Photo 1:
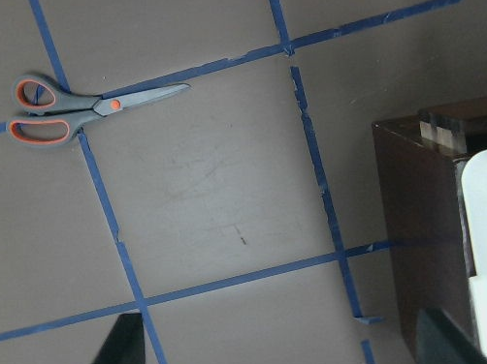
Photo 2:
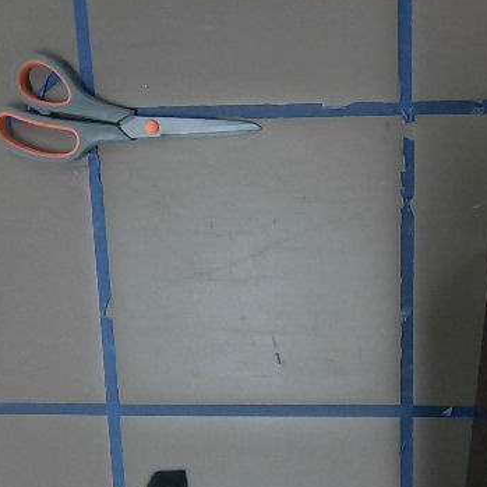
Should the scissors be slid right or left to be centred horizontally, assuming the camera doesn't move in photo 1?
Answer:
right
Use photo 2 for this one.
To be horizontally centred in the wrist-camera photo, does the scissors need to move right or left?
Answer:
right
